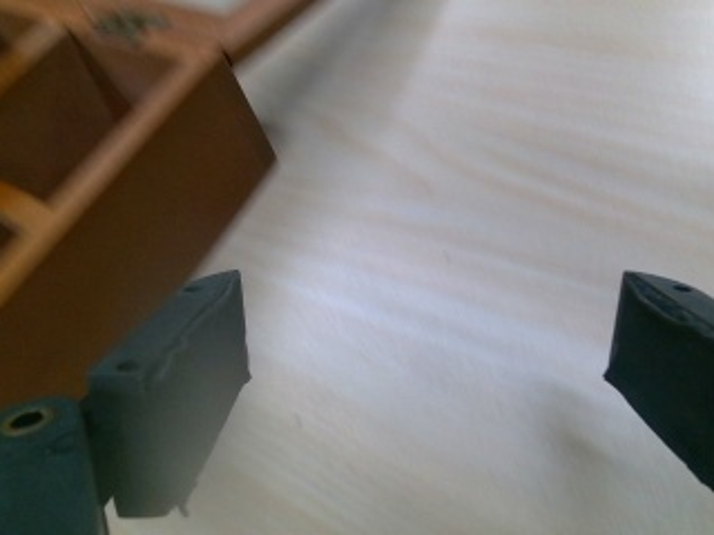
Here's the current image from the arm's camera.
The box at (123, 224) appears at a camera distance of 139 millimetres.
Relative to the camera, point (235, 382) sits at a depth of 93 millimetres.
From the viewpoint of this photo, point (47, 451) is 57 millimetres away.
